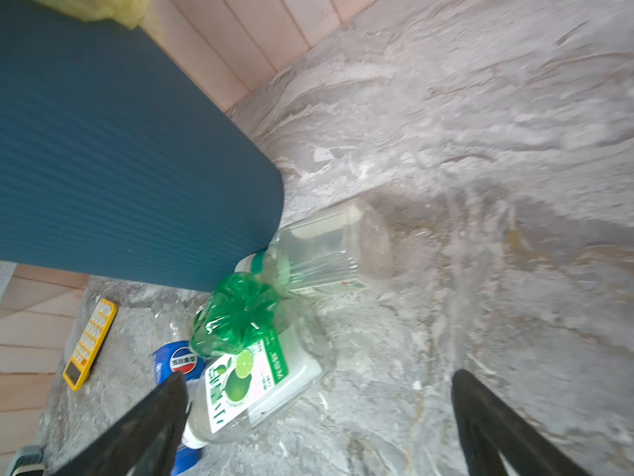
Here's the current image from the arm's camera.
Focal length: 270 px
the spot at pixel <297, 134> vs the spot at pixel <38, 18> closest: the spot at pixel <38, 18>
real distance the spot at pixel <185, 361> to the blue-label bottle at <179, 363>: 0.006 metres
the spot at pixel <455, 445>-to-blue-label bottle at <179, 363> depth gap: 0.120 metres
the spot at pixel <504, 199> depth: 0.199 metres
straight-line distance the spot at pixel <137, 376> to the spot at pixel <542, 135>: 0.544 metres
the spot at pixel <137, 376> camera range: 0.394 metres
